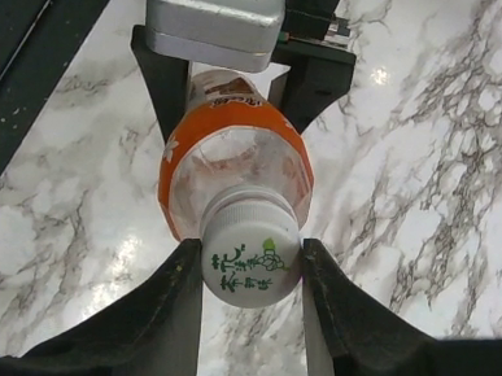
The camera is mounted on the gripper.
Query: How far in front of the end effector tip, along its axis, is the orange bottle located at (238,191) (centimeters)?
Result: 1.1 cm
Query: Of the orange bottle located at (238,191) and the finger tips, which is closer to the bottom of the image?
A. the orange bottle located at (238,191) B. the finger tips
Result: B.
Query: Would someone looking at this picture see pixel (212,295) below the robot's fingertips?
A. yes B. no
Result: A.
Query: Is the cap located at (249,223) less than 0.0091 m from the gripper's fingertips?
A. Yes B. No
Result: B.
